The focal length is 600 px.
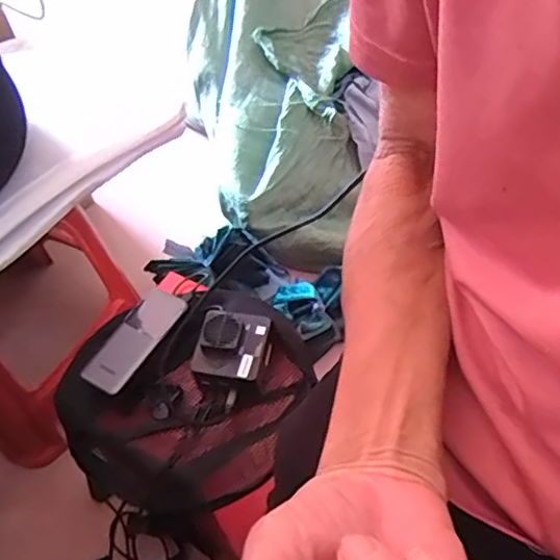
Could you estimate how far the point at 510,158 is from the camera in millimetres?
216

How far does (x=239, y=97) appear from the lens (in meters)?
1.138

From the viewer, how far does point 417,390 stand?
28.6cm

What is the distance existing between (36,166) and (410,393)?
0.575 meters

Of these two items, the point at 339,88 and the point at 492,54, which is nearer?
the point at 492,54

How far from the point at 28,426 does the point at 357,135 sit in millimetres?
754

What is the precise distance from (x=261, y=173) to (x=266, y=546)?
920 millimetres

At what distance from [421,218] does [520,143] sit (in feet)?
0.425

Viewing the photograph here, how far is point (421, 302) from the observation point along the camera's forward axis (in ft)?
1.032

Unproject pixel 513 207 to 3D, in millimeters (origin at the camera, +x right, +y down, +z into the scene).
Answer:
(90, -28, 232)

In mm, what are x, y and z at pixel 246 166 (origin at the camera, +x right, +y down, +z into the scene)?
(-62, -208, 1095)

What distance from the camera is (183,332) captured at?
2.179 feet

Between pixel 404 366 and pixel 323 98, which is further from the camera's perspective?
pixel 323 98

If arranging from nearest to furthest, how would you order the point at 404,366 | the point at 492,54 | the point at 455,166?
1. the point at 492,54
2. the point at 455,166
3. the point at 404,366

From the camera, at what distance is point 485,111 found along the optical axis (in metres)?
0.214

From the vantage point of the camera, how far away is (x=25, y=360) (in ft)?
4.272

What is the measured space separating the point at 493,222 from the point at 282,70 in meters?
0.949

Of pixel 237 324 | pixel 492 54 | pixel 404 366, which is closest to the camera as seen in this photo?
pixel 492 54

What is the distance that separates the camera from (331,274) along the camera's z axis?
3.520 ft

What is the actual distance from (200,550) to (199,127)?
2.765 ft

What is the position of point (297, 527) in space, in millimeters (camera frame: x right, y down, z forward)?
(6, 89, 215)

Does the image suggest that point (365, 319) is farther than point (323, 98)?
No

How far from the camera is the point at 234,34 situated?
3.829 feet
